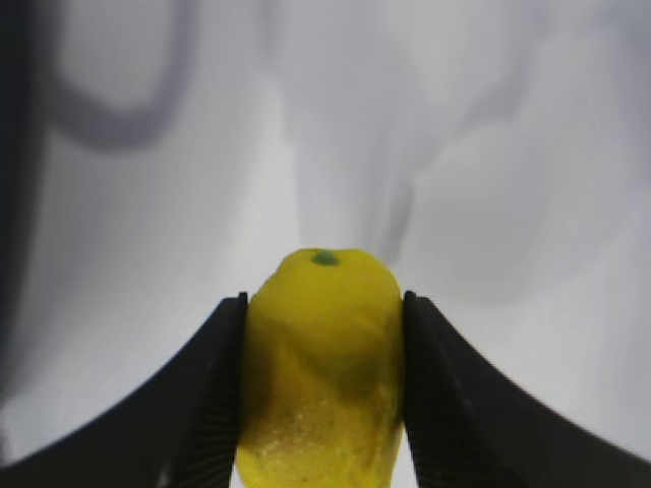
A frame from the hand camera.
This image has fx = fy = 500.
Question: How big is the depth gap between the spot at [333, 242] and the spot at [328, 462]?
Answer: 3.4 inches

Question: Which object, the spot at [112, 120] or the lemon at pixel [324, 355], has more distance to the camera?
Answer: the spot at [112, 120]

Question: Which is more close to camera, the spot at [46, 251] or the spot at [454, 269]?
Answer: the spot at [454, 269]

Question: How much distance separates the camera from the spot at [299, 155]?
Answer: 7.2 inches

Question: please estimate depth for the spot at [333, 50]
Answer: 6.8 inches

Question: dist the lemon at pixel [324, 355] to the spot at [454, 269]?
Answer: 3.5 inches

